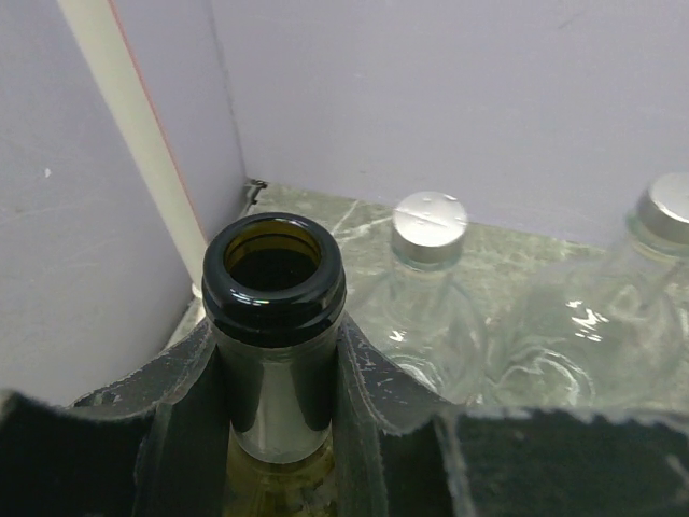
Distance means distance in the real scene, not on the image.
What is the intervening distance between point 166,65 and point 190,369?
0.39m

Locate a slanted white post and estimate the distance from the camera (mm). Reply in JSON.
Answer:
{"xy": [131, 129], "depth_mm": 274}

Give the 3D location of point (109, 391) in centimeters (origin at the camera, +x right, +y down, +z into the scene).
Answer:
(-4.0, 2.3, 7.6)

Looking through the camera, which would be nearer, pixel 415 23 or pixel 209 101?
pixel 415 23

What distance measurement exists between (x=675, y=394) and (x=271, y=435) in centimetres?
41.2

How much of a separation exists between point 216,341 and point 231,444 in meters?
0.04

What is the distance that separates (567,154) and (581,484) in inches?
18.34

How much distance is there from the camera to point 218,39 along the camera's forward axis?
1.522 ft

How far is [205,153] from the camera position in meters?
0.49

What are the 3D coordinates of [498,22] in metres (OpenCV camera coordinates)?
(0.122, -0.187, 0.378)

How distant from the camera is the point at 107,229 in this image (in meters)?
0.36

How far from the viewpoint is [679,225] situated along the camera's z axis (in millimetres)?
205

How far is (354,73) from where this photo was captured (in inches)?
17.71

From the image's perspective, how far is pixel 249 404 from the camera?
0.11m

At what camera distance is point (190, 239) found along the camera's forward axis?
1.171ft

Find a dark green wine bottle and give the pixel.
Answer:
[275, 284]

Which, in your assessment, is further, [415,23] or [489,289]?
[489,289]

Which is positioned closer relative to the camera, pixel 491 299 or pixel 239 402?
pixel 239 402

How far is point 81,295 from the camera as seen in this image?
34.8cm
